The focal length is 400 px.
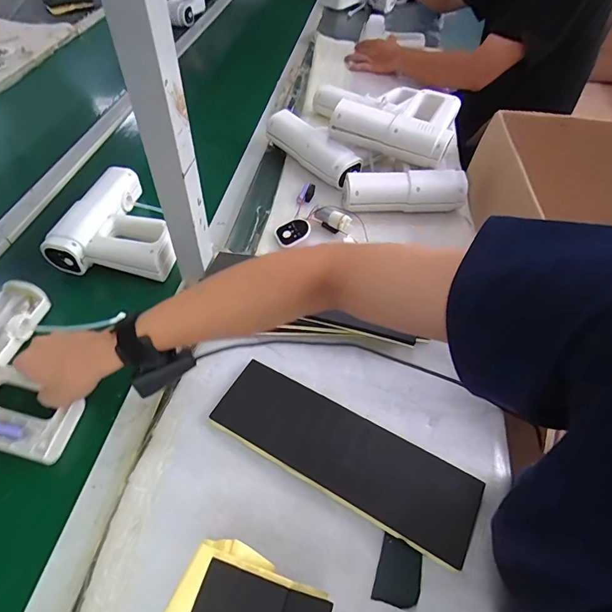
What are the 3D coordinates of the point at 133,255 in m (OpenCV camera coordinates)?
(-0.252, -0.074, 0.576)

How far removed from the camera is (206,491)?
39.2cm

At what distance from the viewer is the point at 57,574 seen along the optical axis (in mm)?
355

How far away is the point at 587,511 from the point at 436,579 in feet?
0.64

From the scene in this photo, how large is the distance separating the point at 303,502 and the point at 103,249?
17.70 inches

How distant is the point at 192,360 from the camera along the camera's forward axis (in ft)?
1.46

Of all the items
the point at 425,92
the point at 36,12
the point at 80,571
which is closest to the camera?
the point at 80,571

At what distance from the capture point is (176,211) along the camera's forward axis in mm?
490

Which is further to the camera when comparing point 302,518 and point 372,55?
point 372,55

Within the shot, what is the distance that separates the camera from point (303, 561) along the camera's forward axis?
0.38m

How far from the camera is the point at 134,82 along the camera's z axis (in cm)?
37.5

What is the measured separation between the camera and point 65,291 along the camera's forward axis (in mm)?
649

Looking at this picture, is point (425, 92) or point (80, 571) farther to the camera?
point (425, 92)

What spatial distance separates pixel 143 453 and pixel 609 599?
1.336 ft

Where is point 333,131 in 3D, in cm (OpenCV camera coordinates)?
(5.2, -33.2, 76.3)

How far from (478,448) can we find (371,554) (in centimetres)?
17.4

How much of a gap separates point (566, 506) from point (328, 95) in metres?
0.89

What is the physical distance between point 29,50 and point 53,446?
1.23 m

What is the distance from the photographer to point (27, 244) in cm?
65.0

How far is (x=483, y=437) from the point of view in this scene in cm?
47.1

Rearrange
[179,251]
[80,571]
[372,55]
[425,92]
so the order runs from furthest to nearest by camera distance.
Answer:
[372,55], [425,92], [179,251], [80,571]

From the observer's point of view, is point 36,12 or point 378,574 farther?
point 36,12

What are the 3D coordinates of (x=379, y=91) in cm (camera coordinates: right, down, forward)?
(22.6, -66.2, 124.0)
